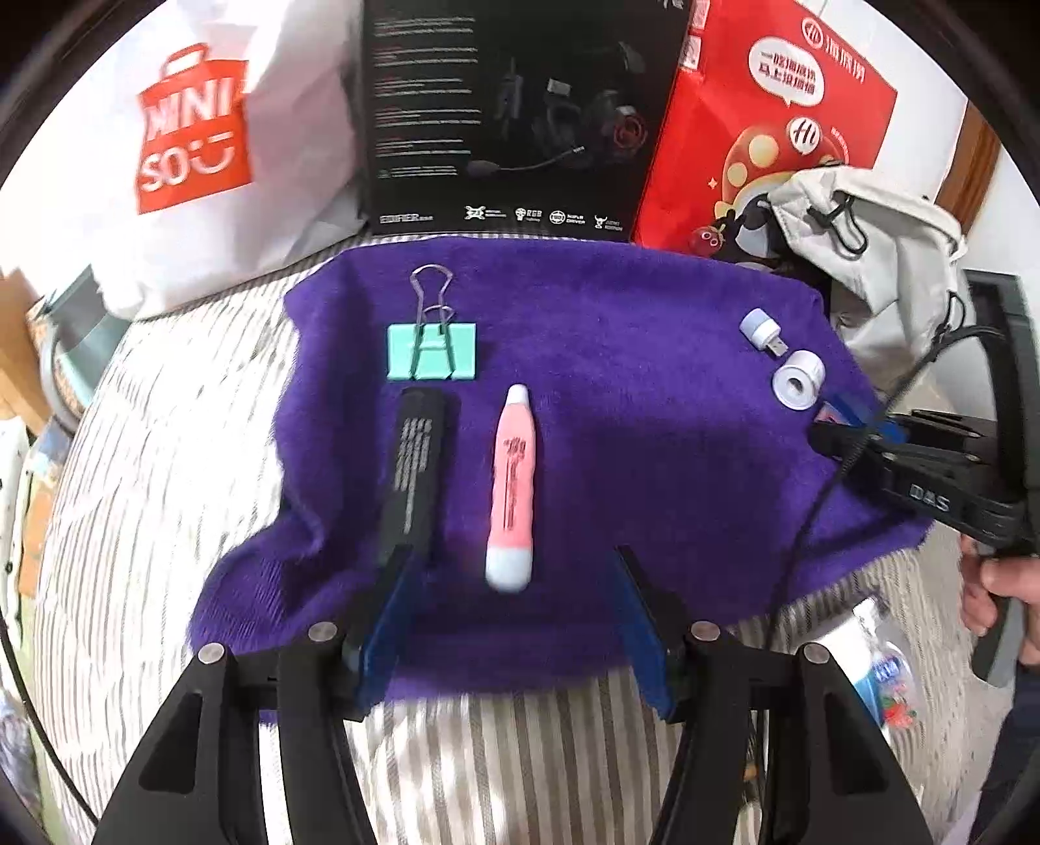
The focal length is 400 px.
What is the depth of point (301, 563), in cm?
10.7
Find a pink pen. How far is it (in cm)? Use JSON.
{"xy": [513, 488], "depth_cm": 14.9}
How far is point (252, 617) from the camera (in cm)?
8.8
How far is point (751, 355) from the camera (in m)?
0.226
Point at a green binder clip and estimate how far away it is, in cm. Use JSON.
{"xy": [431, 351], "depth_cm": 18.1}
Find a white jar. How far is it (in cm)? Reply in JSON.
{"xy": [797, 388], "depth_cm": 19.7}
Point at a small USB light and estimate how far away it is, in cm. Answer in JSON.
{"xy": [764, 331], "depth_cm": 21.7}
